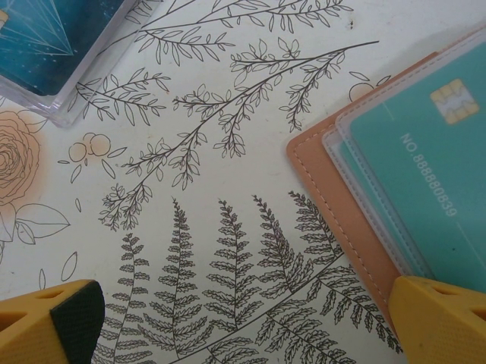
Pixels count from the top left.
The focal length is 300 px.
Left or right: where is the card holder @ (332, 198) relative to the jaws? My answer: right.
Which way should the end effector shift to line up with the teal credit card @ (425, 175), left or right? Right, I think.
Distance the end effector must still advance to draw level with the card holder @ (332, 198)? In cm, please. Around 2 cm to go.
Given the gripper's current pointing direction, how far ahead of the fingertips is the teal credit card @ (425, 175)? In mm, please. Approximately 13 mm.
